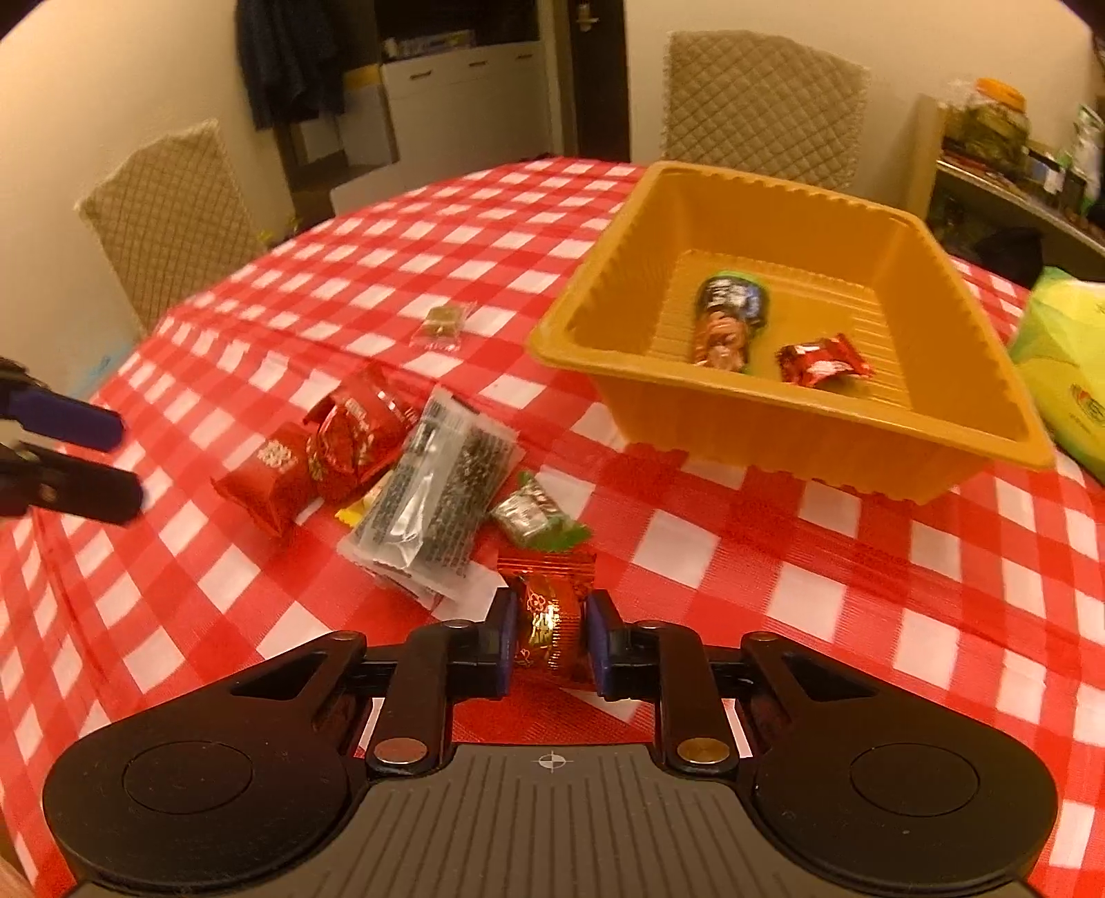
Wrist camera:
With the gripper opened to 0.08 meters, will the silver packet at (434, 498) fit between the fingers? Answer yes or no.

Yes.

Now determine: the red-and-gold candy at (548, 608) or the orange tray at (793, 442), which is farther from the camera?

orange tray

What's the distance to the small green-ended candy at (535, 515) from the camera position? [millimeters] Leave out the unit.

196

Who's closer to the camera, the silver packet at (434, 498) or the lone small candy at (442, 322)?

silver packet

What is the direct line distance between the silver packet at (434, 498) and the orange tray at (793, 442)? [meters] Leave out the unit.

0.141

